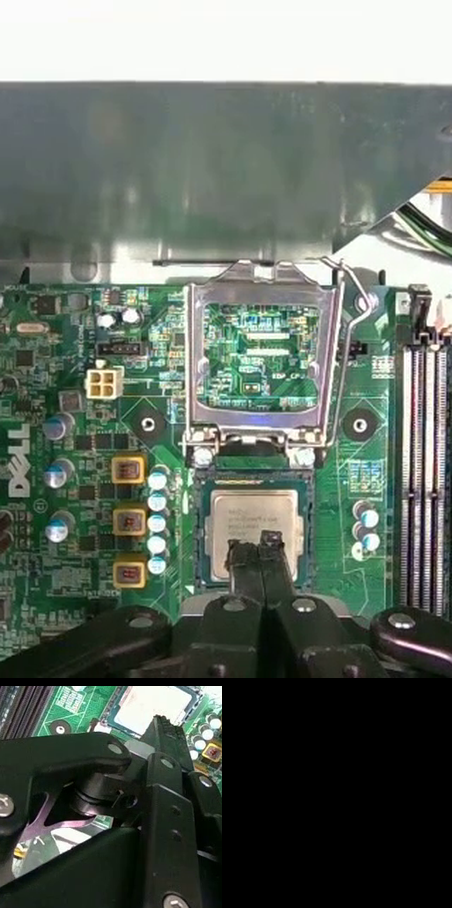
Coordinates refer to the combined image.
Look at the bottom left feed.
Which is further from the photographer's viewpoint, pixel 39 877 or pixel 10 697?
pixel 10 697

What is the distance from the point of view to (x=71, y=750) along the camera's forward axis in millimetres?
102

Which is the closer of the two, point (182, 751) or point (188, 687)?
point (182, 751)

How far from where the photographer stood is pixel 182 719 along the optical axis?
0.185 meters

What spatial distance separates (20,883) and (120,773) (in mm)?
57

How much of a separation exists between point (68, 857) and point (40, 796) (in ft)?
0.103

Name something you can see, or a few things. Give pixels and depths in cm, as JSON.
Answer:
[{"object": "cpu", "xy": [153, 699], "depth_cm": 17.8}]

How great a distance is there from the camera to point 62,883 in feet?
0.224

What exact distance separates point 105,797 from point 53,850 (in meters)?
0.104

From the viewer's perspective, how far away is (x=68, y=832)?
0.217 m

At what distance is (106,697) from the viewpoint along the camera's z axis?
0.606ft

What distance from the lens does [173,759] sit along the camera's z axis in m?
0.123

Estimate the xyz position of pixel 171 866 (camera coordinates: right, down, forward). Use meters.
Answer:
(0.013, 0.014, 0.074)

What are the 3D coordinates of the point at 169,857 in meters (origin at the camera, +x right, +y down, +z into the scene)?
(0.013, 0.013, 0.076)

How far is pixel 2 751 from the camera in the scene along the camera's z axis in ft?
0.289

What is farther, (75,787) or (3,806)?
(75,787)

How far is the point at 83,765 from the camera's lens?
0.101m

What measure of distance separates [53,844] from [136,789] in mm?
110
